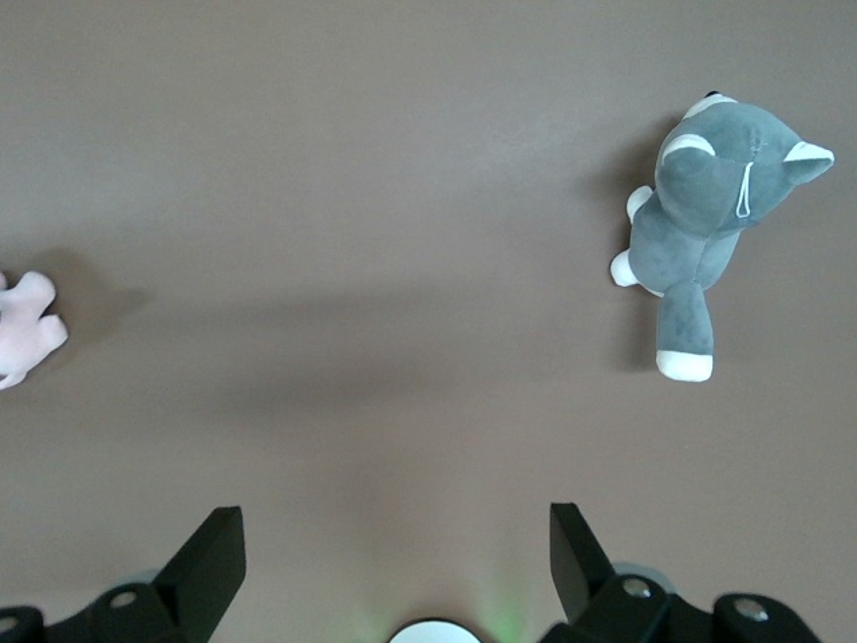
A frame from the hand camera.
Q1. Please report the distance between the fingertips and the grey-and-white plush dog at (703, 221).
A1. 16.9 inches

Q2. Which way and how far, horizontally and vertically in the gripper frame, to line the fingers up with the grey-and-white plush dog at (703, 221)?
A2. 10.3 inches to the right, then 4.6 inches up

